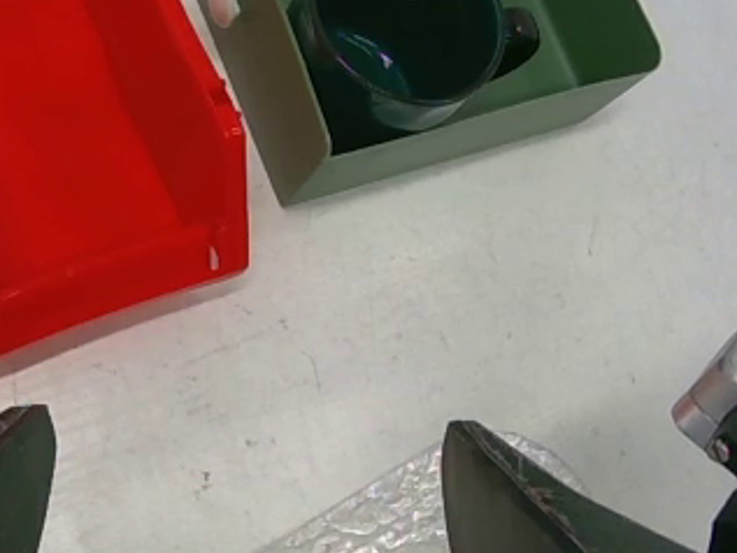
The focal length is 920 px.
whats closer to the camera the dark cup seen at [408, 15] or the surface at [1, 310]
the surface at [1, 310]

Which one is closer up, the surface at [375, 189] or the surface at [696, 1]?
the surface at [375, 189]

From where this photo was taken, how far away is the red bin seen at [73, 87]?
40.3 centimeters

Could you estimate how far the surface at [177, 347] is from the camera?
38.7 centimeters

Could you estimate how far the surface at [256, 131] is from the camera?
42.6 centimeters

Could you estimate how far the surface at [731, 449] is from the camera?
22.7 centimeters

